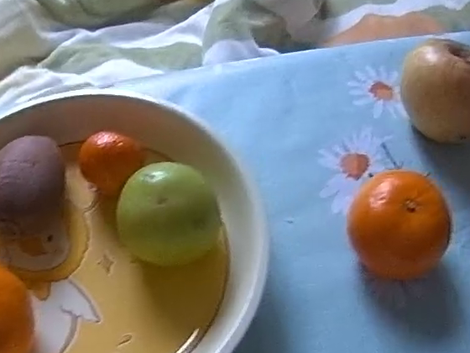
> If the round green apple at (169, 219) and the large glossy orange at (398, 223) were packed in a box in reverse order from how the photo shows them, which side would the round green apple at (169, 219) be on, left or right?
(a) right
(b) left
(a)
> If you guide a person facing the camera toward the wrinkled brown apple at (454, 91) by clock directions, with 12 straight ahead, is it closer to 3 o'clock or 9 o'clock?
(a) 3 o'clock
(b) 9 o'clock
(b)
> Ranked by vertical place in the image, with rank 1 nearest the top edge, which of the round green apple at (169, 219) or the wrinkled brown apple at (454, 91) has the higher-numbered rank?
(a) the round green apple
(b) the wrinkled brown apple
(a)
> Tap the round green apple at (169, 219) on its side farthest from the wrinkled brown apple at (454, 91). Does it scoot left or right as the camera sees it?
(a) left
(b) right
(b)
